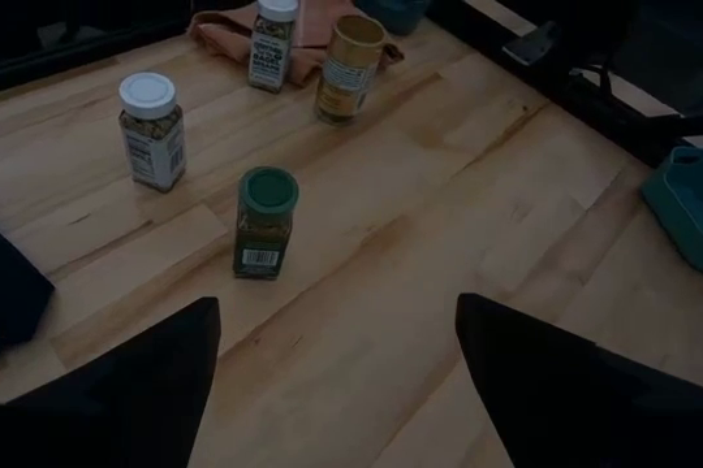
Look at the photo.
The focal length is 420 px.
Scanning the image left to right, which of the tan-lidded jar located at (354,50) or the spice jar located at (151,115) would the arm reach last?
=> the tan-lidded jar
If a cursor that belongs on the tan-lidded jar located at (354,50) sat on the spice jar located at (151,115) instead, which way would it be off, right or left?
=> left
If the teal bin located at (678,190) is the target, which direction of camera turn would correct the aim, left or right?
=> right
